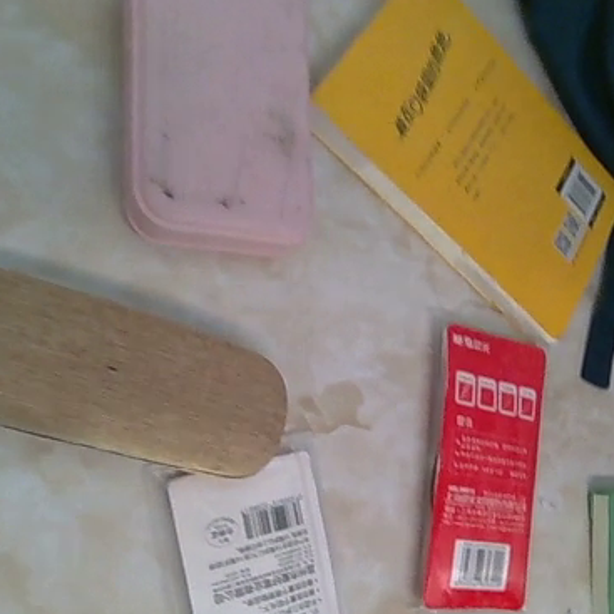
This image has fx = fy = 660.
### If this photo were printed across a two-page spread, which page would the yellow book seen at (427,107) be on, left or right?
right

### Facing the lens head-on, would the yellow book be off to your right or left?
left

